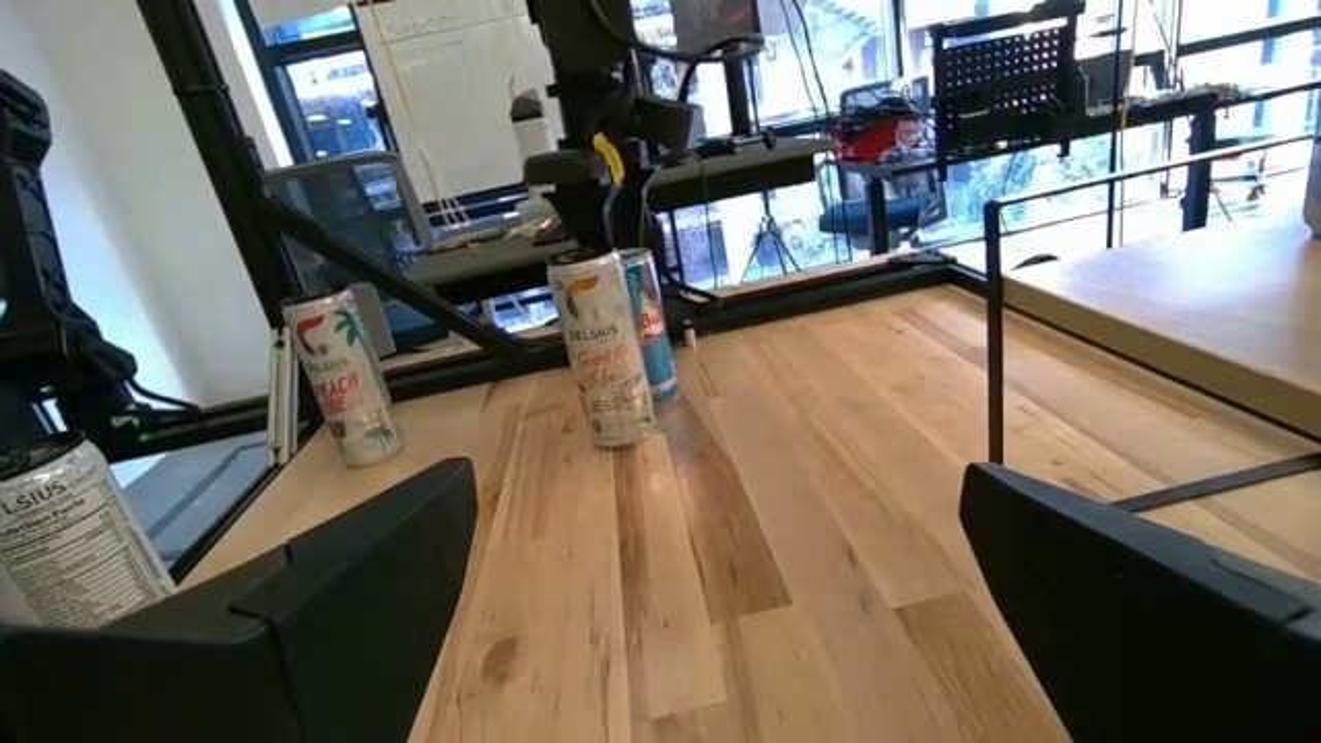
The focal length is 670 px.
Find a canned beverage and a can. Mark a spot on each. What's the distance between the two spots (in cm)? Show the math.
Canned beverage: pixel (323, 318), depth ≈ 55.3 cm
Can: pixel (640, 267), depth ≈ 55.6 cm
Offset across the image ≈ 26.8 cm
Depth offset = 55.6 - 55.3 = 0.3 cm
Distance = √(offset across the image² + depth offset²) = √(26.8² + 0.3²) = 26.8 cm
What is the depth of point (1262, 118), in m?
3.066
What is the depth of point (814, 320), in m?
0.758
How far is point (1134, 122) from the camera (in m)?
2.394
